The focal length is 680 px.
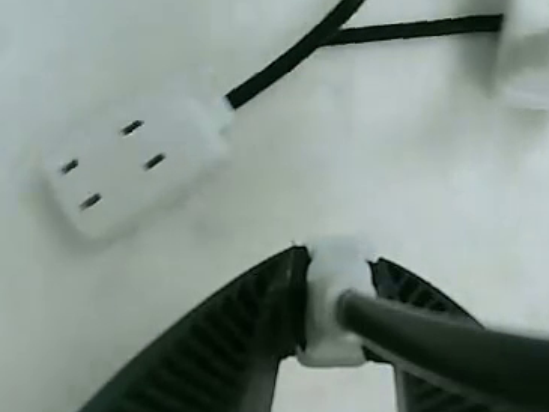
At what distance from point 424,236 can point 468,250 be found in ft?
0.044

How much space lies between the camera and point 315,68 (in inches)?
8.37

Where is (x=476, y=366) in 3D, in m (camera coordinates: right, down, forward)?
(0.020, 0.016, 0.067)

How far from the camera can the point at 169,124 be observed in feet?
0.722

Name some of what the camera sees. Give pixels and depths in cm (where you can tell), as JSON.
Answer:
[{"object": "small white two-prong plug", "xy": [333, 299]}, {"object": "white outlet socket block", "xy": [133, 175], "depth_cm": 22.0}]

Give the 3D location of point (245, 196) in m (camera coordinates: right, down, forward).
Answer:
(-0.009, -0.003, 0.214)

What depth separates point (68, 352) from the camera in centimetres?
22.4

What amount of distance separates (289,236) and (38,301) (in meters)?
0.084

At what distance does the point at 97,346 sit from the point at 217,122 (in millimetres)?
79

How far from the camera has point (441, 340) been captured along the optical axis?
7.5cm

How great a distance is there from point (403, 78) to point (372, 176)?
32 millimetres

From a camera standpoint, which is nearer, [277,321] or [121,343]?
[277,321]

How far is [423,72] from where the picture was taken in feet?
0.669

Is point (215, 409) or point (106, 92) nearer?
point (215, 409)

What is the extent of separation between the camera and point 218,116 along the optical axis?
217 mm

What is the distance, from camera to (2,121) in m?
0.240

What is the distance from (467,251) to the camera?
0.197 metres
